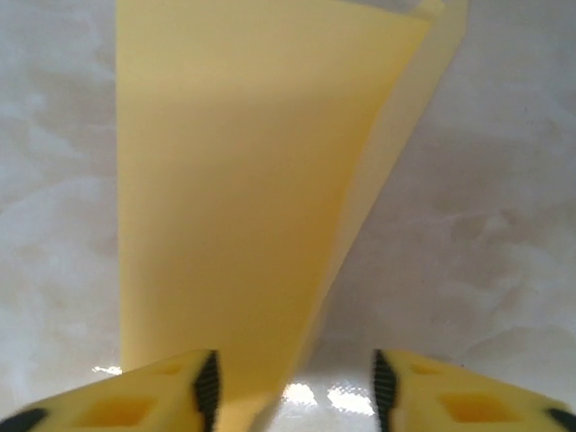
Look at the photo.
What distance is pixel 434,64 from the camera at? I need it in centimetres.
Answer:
10.2 cm.
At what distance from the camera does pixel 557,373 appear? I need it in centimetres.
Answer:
10.8 cm.
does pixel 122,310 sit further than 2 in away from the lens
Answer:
Yes.
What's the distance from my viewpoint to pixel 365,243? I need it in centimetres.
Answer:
10.7 cm.
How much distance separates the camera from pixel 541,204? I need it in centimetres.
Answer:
10.4 cm.
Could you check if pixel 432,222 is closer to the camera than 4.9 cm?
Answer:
No.
